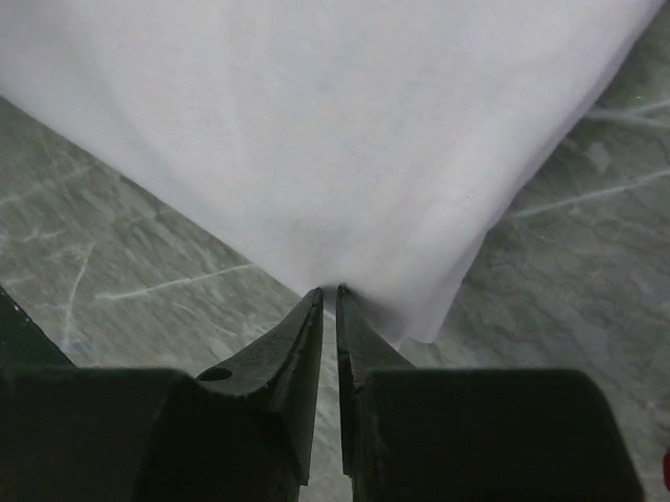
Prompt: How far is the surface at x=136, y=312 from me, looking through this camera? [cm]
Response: Roughly 26.8 cm.

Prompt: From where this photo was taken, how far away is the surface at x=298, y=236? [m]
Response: Roughly 0.149 m.

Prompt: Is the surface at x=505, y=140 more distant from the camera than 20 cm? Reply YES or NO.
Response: NO.

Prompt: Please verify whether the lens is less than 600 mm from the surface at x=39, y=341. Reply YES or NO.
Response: YES.

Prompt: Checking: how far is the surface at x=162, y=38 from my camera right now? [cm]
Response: Roughly 13.1 cm.

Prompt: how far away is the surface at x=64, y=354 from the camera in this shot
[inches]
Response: Roughly 13.5 in.

